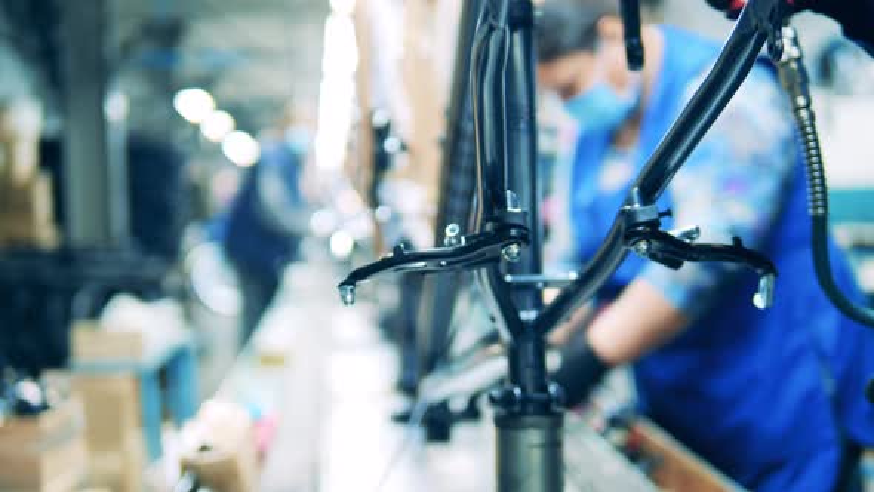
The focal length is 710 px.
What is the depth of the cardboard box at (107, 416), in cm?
228.1
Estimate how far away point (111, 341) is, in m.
2.502
